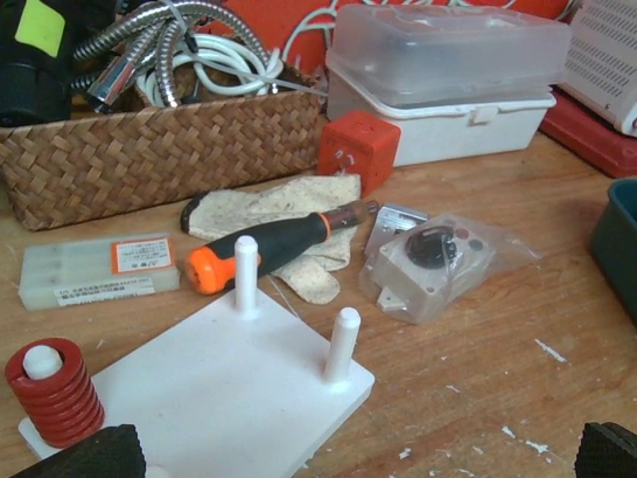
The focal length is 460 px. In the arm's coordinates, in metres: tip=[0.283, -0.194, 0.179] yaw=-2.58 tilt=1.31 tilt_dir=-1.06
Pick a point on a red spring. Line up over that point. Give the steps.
Red spring: pixel (54, 392)
Going straight down, the gripper lands: below the image
Offset right in the image ≈ -0.120 m
Offset up in the image ≈ 0.068 m
Image right, in the arm's axes = (cos(yaw), sin(yaw)) = (cos(-2.58), sin(-2.58)) = (-0.846, -0.533)
Image up, in the arm's axes = (-sin(yaw), cos(yaw)) = (0.533, -0.846)
Move = offset right × image right + offset up × image up = -0.120 × (-0.846, -0.533) + 0.068 × (0.533, -0.846) = (0.138, 0.006) m
Goal = tip + move = (0.283, -0.194) + (0.138, 0.006) = (0.421, -0.188) m
Length of the move = √(0.138² + 0.006²) = 0.138 m
Lined up before moving (within 0.02 m)? 0.138 ≥ 0.02, so no
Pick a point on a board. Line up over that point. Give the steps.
Board: pixel (219, 409)
Going straight down, the gripper lands: below the image
Offset right in the image ≈ -0.056 m
Offset up in the image ≈ 0.098 m
Image right, in the arm's axes = (cos(yaw), sin(yaw)) = (cos(-2.58), sin(-2.58)) = (-0.846, -0.533)
Image up, in the arm's axes = (-sin(yaw), cos(yaw)) = (0.533, -0.846)
Move = offset right × image right + offset up × image up = -0.056 × (-0.846, -0.533) + 0.098 × (0.533, -0.846) = (0.100, -0.053) m
Goal = tip + move = (0.283, -0.194) + (0.100, -0.053) = (0.383, -0.247) m
Length of the move = √(0.100² + (-0.053)²) = 0.113 m
Lined up before moving (within 0.02 m)? 0.113 ≥ 0.02, so no
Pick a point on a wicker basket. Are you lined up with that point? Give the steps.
Wicker basket: pixel (149, 146)
Going straight down, the gripper lands: below the image
Offset right in the image ≈ -0.151 m
Offset up in the image ≈ 0.284 m
Image right, in the arm's axes = (cos(yaw), sin(yaw)) = (cos(-2.58), sin(-2.58)) = (-0.846, -0.533)
Image up, in the arm's axes = (-sin(yaw), cos(yaw)) = (0.533, -0.846)
Move = offset right × image right + offset up × image up = -0.151 × (-0.846, -0.533) + 0.284 × (0.533, -0.846) = (0.279, -0.160) m
Goal = tip + move = (0.283, -0.194) + (0.279, -0.160) = (0.562, -0.354) m
Length of the move = √(0.279² + (-0.160)²) = 0.322 m
Lined up (within 0.02 m)? 0.322 ≥ 0.02, so no
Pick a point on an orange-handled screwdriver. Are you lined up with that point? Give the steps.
Orange-handled screwdriver: pixel (266, 243)
Going straight down, the gripper lands: below the image
Offset right in the image ≈ -0.049 m
Offset up in the image ≈ 0.220 m
Image right, in the arm's axes = (cos(yaw), sin(yaw)) = (cos(-2.58), sin(-2.58)) = (-0.846, -0.533)
Image up, in the arm's axes = (-sin(yaw), cos(yaw)) = (0.533, -0.846)
Move = offset right × image right + offset up × image up = -0.049 × (-0.846, -0.533) + 0.220 × (0.533, -0.846) = (0.159, -0.160) m
Goal = tip + move = (0.283, -0.194) + (0.159, -0.160) = (0.442, -0.354) m
Length of the move = √(0.159² + (-0.160)²) = 0.226 m
Lined up (within 0.02 m)? 0.226 ≥ 0.02, so no
